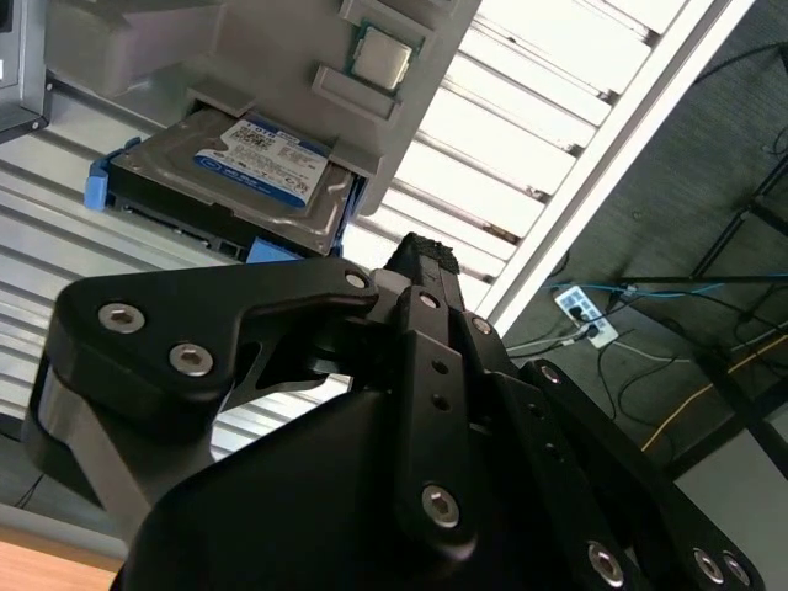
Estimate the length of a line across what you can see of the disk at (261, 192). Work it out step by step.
Real span ≈ 10.2 cm
Opposite edges: (141, 141), (340, 226)
Apparent span = √((340 - 141)² + (226 - 141)²) = 216 px
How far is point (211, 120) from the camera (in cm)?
28.7
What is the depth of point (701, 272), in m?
1.186
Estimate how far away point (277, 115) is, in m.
0.335
